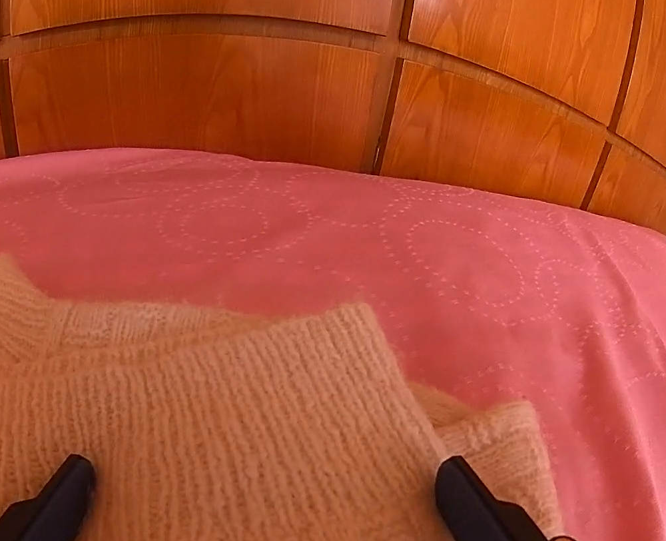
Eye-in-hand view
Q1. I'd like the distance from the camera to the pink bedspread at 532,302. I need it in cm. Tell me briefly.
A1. The pink bedspread at 532,302 is at a depth of 25.3 cm.

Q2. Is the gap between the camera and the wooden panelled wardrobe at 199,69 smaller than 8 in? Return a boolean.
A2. false

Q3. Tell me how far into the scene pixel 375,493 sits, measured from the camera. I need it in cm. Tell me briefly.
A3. Pixel 375,493 has a depth from the camera of 9.5 cm.

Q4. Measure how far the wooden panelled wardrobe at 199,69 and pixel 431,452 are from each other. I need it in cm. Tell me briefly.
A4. Measured point to point, the wooden panelled wardrobe at 199,69 and pixel 431,452 are 39.9 cm apart.

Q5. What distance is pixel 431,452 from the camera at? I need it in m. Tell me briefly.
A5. The distance between the lens and pixel 431,452 is 0.108 m.

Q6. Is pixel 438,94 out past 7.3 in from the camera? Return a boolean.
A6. true

